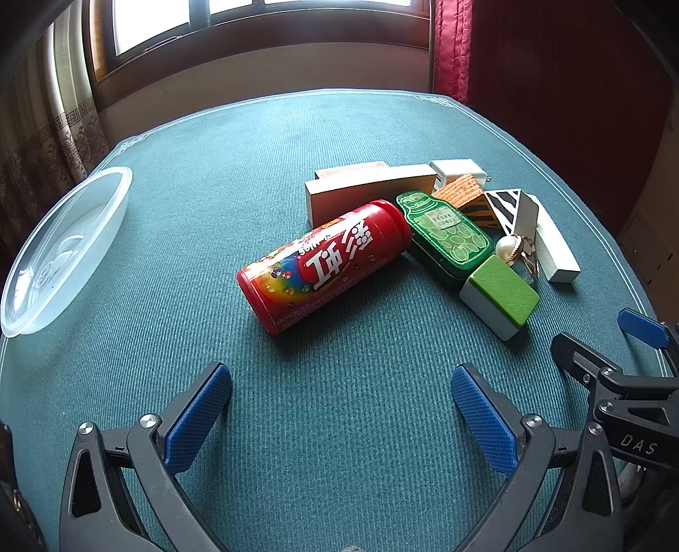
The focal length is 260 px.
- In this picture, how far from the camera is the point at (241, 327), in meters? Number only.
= 0.126
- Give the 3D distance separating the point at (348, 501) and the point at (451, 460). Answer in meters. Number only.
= 0.047
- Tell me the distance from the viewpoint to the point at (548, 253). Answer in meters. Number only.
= 0.142
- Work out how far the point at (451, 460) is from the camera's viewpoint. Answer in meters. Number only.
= 0.088
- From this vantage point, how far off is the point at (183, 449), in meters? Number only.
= 0.063
